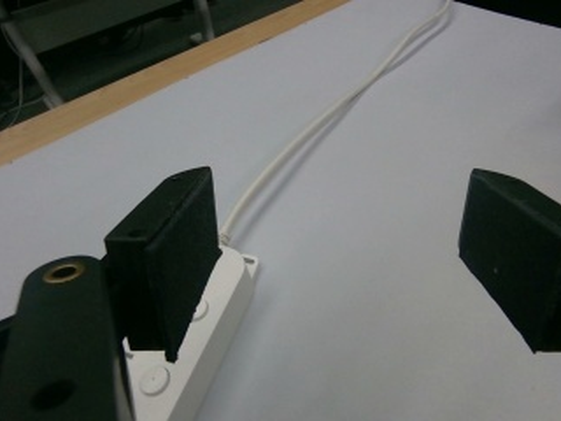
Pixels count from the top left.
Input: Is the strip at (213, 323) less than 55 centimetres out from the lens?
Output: Yes.
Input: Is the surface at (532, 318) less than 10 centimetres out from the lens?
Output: Yes.
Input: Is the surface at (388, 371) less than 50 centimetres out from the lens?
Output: Yes.
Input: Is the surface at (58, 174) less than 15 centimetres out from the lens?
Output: No.
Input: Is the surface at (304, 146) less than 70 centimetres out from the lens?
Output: Yes.
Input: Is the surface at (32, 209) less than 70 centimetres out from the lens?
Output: Yes.
